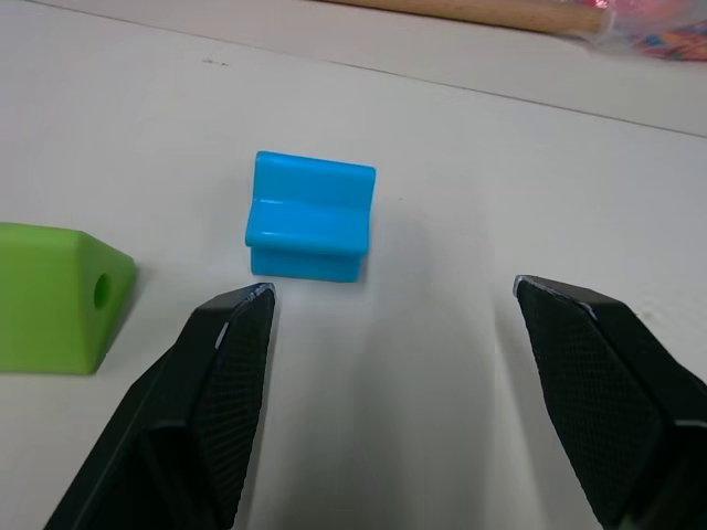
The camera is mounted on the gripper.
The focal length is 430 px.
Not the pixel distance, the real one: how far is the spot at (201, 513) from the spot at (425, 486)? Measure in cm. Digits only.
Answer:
5.0
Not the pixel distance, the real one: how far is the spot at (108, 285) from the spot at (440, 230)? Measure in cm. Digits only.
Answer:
10.2
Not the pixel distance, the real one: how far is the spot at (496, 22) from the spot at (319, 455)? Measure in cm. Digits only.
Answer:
29.9
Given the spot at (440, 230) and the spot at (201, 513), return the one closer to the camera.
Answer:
spot at (201, 513)
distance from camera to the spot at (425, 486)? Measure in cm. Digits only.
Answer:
9.4
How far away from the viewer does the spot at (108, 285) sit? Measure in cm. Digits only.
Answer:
10.3
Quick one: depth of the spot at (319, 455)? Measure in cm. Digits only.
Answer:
9.5
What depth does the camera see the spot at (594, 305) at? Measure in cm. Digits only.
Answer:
7.5
